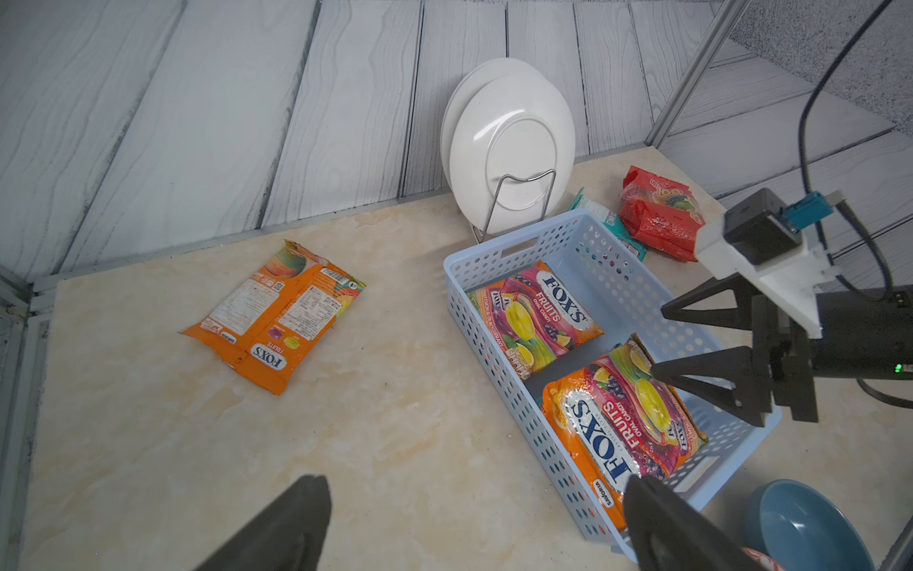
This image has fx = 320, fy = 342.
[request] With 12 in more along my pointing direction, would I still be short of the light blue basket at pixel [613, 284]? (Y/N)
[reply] Y
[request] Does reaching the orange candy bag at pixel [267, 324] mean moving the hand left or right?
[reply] left
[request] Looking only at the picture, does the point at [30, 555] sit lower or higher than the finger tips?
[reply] lower
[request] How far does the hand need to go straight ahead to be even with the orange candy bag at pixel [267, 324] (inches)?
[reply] approximately 10.3 in
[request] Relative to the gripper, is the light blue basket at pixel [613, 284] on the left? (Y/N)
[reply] N
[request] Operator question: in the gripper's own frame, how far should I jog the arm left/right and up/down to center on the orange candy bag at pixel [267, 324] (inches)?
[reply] left by 9.3 in, down by 4.1 in
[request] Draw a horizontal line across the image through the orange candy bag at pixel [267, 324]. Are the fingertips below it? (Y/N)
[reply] Y
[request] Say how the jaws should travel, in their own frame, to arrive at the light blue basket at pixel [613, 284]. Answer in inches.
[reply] right by 8.6 in, down by 4.1 in, forward by 14.6 in
